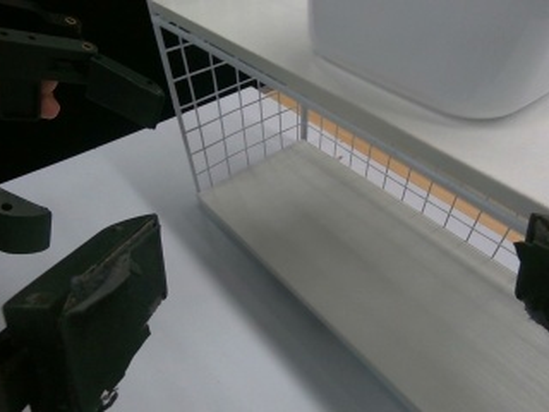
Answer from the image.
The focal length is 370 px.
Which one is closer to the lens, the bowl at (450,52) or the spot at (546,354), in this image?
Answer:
the bowl at (450,52)
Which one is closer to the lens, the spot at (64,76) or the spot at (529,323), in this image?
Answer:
the spot at (64,76)
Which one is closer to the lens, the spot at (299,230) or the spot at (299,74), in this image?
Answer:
the spot at (299,74)
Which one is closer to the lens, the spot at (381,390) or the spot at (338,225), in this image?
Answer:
the spot at (381,390)
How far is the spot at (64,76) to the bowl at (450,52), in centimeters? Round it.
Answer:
roughly 18 centimetres
